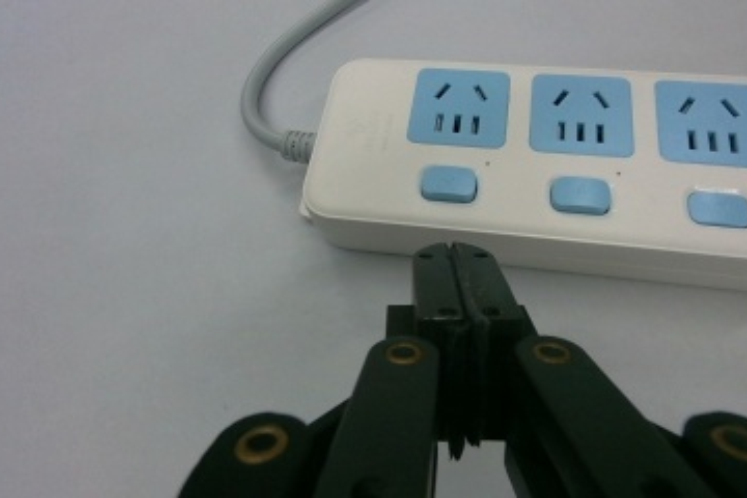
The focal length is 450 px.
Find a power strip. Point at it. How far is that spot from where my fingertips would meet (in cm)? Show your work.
Where the fingertips would meet: at (451, 279), depth ≈ 11.4 cm
Power strip: at (621, 173), depth ≈ 14.6 cm
Ahead = object depth - fingertip depth = 14.6 - 11.4 = 3.2 cm
Right of the fingertips ≈ 5.8 cm
Down from the fingertips ≈ -3.2 cm
Straight-line distance = sqrt(ahead^2 + right^2 + down^2) = sqrt(3.2^2 + 5.8^2 + (-3.2)^2) = 7.4 cm
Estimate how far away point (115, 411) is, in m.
0.161
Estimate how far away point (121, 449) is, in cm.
15.6
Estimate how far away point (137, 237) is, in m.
0.189
